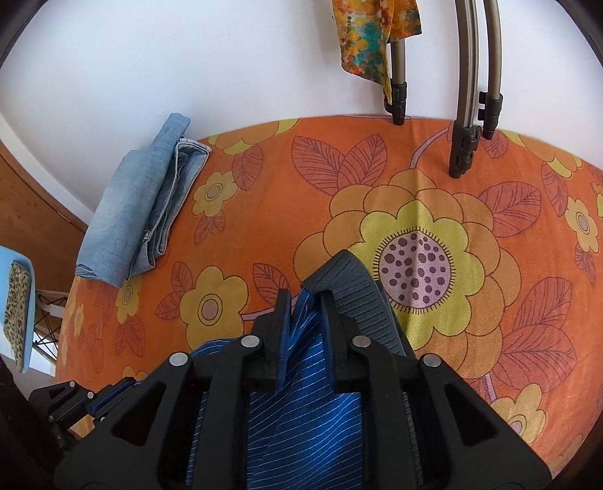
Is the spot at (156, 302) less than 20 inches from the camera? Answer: Yes
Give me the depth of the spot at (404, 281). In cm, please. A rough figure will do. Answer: Around 14 centimeters
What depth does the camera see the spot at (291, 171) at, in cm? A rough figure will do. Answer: Around 22 centimeters
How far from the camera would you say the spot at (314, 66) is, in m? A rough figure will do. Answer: Around 0.20 meters
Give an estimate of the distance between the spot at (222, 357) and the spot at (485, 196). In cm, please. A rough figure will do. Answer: Around 21 centimeters
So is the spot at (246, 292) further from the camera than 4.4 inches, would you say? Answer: Yes
